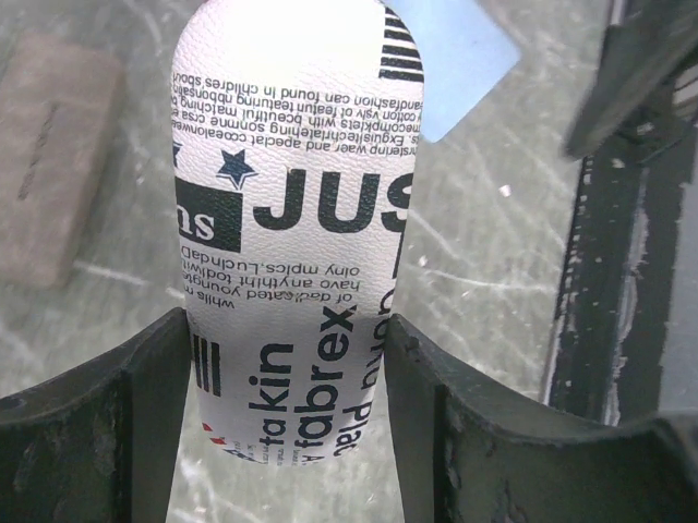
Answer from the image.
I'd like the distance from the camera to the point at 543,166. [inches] 17.7
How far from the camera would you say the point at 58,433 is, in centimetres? 6.3
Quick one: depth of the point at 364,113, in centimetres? 10.7
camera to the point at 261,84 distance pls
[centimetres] 10.1
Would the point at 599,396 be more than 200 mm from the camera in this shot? yes
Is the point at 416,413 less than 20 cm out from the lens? yes
